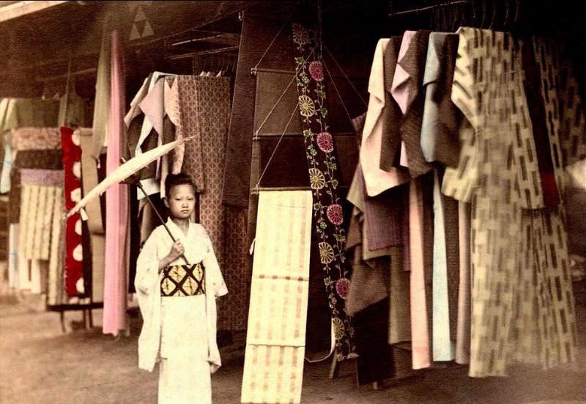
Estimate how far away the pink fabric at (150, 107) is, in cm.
445.3
